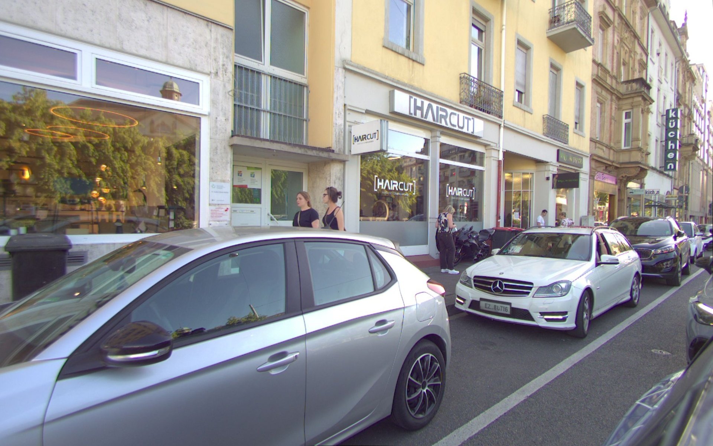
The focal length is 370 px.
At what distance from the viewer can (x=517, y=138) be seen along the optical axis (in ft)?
42.9

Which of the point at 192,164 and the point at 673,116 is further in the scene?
the point at 673,116

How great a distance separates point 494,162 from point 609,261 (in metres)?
6.82

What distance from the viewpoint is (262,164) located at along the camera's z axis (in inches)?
300

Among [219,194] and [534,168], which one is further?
[534,168]

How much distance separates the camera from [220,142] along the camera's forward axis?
241 inches

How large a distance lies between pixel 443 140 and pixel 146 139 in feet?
26.5

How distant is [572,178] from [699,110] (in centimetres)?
4293

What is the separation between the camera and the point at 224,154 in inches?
244

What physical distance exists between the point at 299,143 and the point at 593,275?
5129 mm

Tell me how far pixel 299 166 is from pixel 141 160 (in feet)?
16.2

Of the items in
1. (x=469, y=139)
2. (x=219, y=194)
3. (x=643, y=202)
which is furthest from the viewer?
(x=643, y=202)

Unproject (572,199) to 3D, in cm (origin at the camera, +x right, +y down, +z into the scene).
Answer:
(1066, -91, 1782)

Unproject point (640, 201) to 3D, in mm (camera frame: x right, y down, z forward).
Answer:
(19973, -1174, 25533)

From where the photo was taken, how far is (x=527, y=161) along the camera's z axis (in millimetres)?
15246

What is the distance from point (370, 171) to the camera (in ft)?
51.0

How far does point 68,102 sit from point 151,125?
365cm

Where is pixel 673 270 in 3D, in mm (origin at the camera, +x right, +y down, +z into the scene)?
(7551, 1162, 8656)

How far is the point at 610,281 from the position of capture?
18.1ft

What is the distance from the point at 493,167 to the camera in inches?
476

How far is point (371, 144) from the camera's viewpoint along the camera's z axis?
7.49m

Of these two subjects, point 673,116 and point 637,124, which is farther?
point 673,116

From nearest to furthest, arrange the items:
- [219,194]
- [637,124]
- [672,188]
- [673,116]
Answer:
[219,194], [637,124], [673,116], [672,188]
